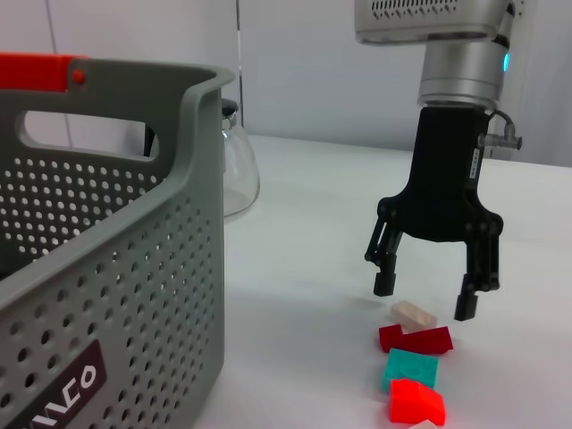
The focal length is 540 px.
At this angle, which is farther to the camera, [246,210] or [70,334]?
[246,210]

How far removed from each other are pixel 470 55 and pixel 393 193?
330mm

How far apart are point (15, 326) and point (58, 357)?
0.99 inches

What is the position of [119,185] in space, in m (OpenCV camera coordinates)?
(-0.109, -0.023, 0.372)

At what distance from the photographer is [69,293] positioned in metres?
0.190

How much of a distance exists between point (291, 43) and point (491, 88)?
0.528 m

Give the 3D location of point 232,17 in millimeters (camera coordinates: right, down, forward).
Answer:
(-71, -306, 833)

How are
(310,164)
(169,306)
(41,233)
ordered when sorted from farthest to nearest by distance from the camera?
(310,164)
(41,233)
(169,306)

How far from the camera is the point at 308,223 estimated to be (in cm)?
57.5

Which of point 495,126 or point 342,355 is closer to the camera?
point 342,355

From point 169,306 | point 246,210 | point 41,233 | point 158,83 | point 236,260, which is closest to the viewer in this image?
point 169,306

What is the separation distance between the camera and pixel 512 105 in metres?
0.784

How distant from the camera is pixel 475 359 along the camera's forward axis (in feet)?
1.228

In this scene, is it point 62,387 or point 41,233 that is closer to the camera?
point 62,387

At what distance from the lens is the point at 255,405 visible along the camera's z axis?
0.337m

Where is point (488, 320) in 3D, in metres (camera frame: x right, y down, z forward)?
(0.158, 0.077, 0.416)

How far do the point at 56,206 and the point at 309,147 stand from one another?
0.490m

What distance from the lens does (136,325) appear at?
0.234 m

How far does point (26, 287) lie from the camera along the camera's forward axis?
162 mm

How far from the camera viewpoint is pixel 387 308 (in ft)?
1.414

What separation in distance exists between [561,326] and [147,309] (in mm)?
317

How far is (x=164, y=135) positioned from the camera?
1.119ft

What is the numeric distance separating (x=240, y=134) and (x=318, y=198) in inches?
4.71
